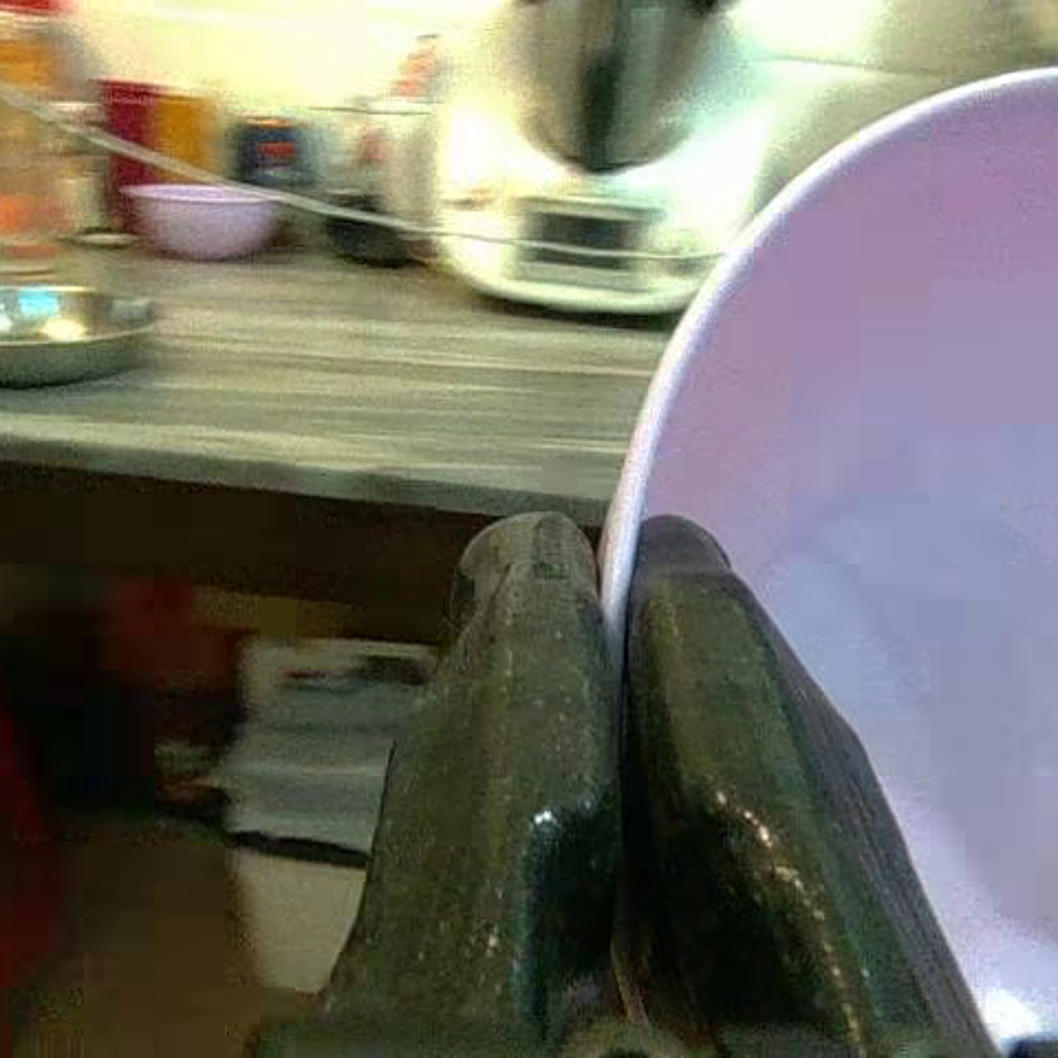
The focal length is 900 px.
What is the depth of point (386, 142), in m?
0.98
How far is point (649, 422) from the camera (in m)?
0.09
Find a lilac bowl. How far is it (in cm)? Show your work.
Position in the image: (201, 221)
Endpoints: (138, 218), (274, 226)
Size in pixels = √((274 − 138)² + (226 − 218)²) = 136 px
Physical size ≈ 13.3 cm
Distance from the camera = focal length × physical size / size in pixels = 900 × 13.3 / 136 = 88.0 cm
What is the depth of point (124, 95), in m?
0.97
